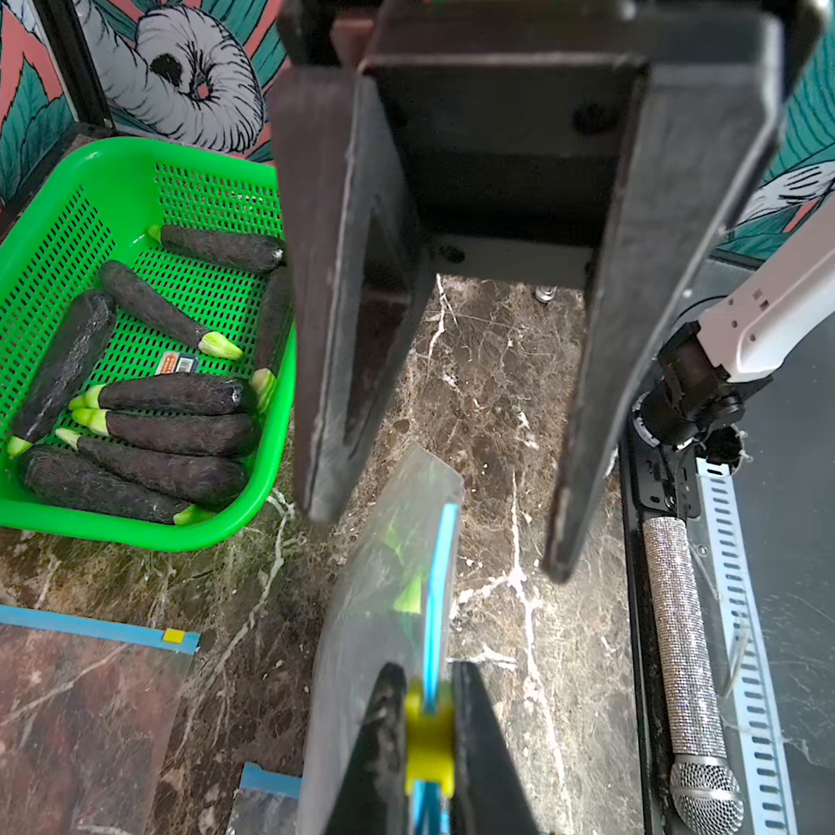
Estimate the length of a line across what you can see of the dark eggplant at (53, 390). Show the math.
Physical size ≈ 15.8 cm
Edge pixels: (20, 453), (106, 293)
Apparent size = √((106 − 20)² + (453 − 293)²) = 182 px
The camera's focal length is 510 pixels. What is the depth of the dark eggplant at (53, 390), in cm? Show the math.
Distance = focal length × physical size / apparent size = 510 × 15.8 / 182 = 44.3 cm
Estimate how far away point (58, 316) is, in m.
0.495
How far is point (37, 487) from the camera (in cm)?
40.7
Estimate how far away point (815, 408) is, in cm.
65.3
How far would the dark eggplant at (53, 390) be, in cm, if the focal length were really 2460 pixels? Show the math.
Distance = focal length × physical size / apparent size = 2460 × 15.8 / 182 = 213.6 cm
